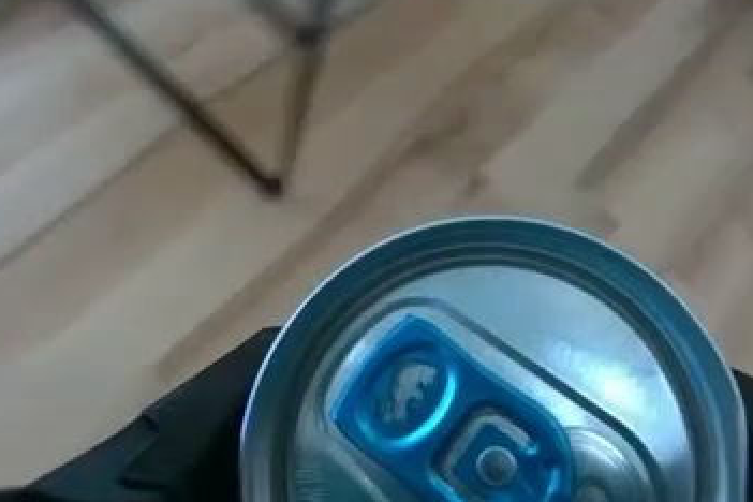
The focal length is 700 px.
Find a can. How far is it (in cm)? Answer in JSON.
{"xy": [496, 427], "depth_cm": 7.9}
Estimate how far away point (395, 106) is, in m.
0.44
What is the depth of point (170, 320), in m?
0.36
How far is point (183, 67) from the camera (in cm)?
41.6
